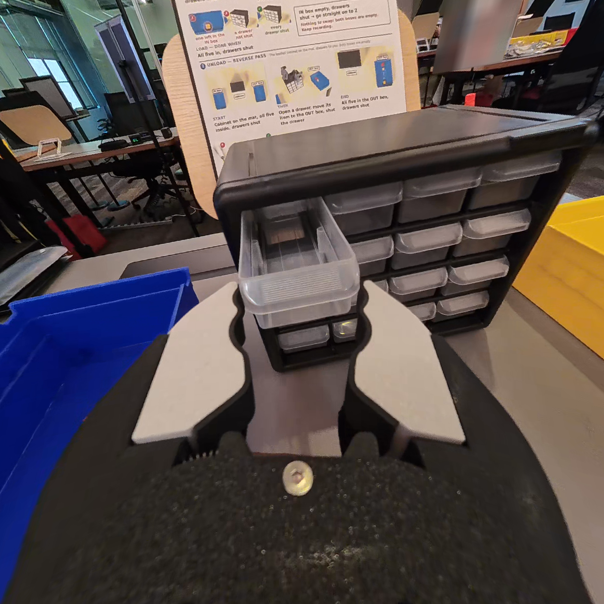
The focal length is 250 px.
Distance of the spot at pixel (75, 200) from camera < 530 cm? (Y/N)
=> Y
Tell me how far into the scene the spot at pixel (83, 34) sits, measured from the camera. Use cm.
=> Roughly 417.5 cm
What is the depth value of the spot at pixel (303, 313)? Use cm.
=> Roughly 13.2 cm
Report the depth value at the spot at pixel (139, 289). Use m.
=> Roughly 0.317 m
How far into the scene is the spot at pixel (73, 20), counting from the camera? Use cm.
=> Roughly 409.3 cm
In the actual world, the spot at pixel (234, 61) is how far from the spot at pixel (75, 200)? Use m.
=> Roughly 2.820 m
